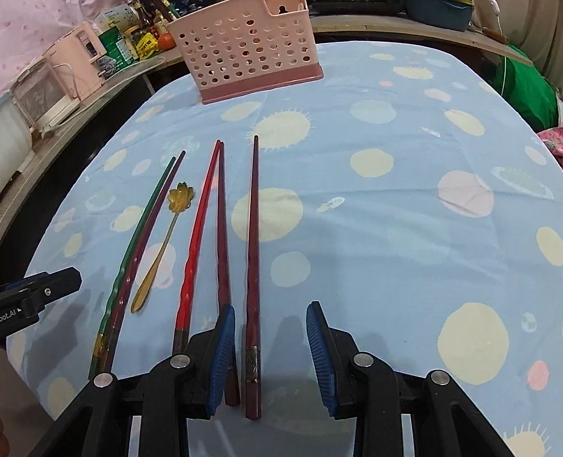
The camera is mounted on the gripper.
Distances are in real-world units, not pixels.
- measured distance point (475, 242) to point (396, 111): 161 mm.
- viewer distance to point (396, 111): 232 mm.
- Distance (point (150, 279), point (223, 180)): 104 mm.
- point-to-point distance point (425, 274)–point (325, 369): 91 mm.
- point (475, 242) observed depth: 134 mm.
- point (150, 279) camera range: 175 mm.
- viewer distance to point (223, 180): 222 mm.
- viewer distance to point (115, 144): 367 mm.
